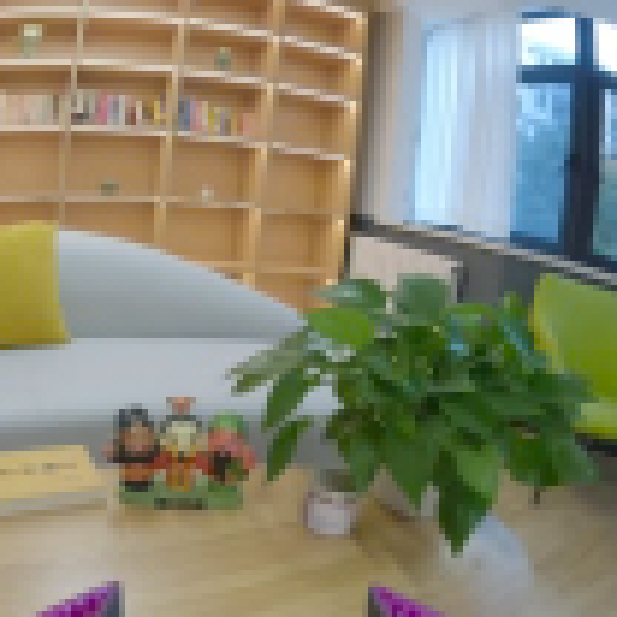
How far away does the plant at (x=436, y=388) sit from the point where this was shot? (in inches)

22.0 in

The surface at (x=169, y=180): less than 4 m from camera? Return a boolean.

true

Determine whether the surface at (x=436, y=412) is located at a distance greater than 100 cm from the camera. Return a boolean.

false

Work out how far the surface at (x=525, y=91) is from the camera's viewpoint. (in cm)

281.9 cm

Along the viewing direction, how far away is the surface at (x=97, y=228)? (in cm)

272.3 cm

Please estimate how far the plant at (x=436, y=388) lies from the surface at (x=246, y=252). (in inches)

103.9 in

